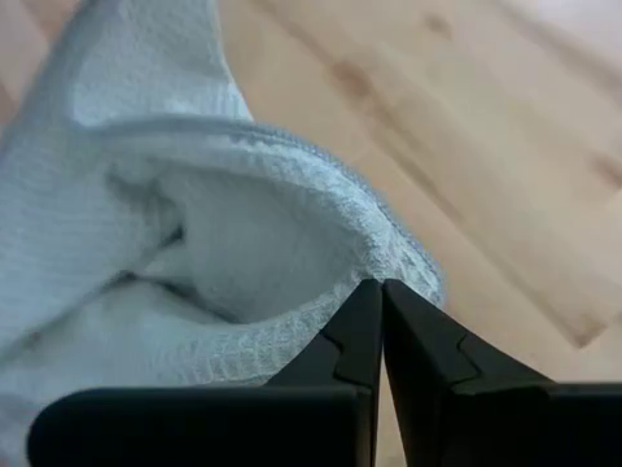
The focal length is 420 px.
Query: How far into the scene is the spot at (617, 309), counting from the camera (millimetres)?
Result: around 196 mm
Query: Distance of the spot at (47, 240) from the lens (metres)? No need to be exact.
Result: around 0.23 m
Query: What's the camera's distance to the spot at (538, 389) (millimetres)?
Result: around 36 mm
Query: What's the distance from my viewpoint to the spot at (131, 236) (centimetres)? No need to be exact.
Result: around 23 cm
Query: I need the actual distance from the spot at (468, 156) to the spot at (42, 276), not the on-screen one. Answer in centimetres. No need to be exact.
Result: around 24 cm
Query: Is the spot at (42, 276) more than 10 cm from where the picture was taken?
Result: yes
